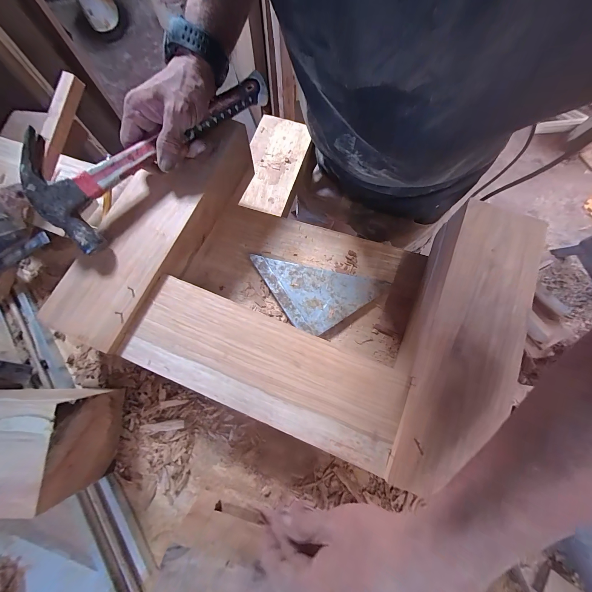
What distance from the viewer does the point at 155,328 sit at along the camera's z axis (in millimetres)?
321

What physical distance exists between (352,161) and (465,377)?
11.47 inches

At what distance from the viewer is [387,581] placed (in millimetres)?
192

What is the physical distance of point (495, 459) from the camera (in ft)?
0.679

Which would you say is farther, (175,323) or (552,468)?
(175,323)

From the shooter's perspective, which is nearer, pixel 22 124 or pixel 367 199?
pixel 367 199

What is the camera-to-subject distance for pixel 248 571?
0.246 m

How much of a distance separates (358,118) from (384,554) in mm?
367

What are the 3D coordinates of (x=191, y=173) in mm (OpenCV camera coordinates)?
(-144, -169, 362)

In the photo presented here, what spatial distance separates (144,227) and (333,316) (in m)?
0.285

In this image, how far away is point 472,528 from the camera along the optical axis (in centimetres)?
18.0

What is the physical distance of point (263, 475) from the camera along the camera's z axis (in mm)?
353

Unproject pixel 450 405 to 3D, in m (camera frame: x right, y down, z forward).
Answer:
(0.168, 0.119, 0.285)

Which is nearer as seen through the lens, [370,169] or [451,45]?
[451,45]

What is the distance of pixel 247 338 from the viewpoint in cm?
31.6

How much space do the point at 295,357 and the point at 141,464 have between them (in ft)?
0.869

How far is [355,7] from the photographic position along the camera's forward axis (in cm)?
16.8

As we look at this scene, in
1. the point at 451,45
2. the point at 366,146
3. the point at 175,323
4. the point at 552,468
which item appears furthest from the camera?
the point at 175,323

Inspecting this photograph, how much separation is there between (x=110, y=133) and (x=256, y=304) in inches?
41.74

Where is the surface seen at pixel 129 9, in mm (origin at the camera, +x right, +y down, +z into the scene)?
(-1017, -1745, 1599)

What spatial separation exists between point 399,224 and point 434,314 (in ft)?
0.846

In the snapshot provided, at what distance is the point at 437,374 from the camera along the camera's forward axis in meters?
0.294

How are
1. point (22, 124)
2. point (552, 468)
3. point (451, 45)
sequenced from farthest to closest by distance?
point (22, 124)
point (552, 468)
point (451, 45)
